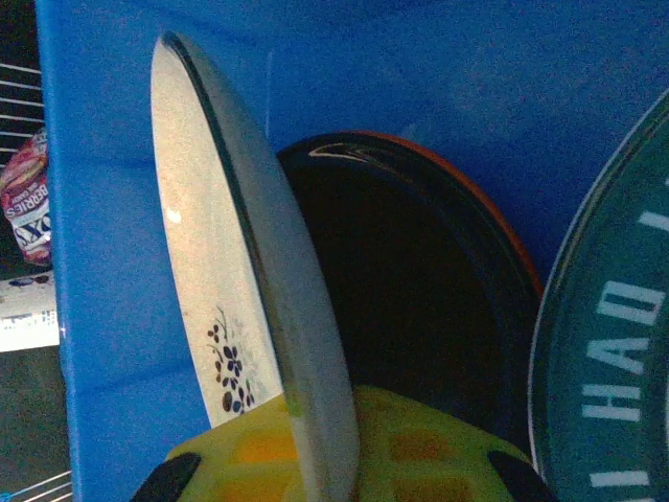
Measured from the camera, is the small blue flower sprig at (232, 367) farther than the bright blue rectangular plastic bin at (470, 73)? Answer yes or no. Yes.
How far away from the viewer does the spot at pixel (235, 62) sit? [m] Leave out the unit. 0.183
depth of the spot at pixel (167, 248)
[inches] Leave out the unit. 7.2
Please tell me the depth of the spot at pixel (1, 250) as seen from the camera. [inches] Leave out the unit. 18.9
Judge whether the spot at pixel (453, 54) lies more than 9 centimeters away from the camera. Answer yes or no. Yes.
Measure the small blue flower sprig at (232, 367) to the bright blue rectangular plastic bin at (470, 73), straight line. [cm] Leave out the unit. 13.8
